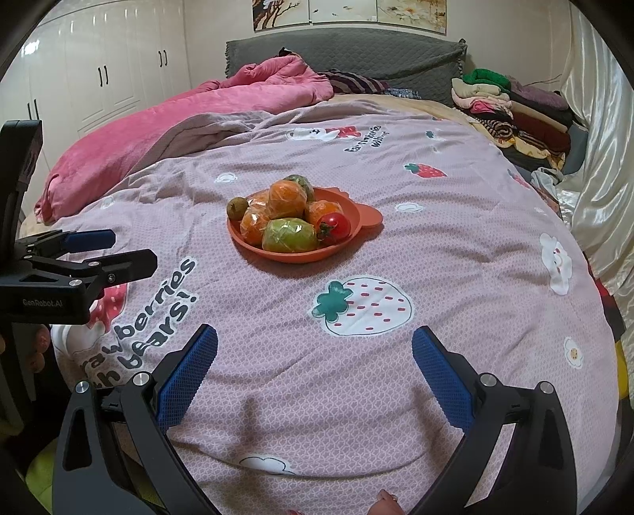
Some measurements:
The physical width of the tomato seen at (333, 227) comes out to 2.9 cm.
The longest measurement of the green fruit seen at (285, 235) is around 4.6 cm.
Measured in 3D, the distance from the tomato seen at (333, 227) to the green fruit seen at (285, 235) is 4.1 cm.
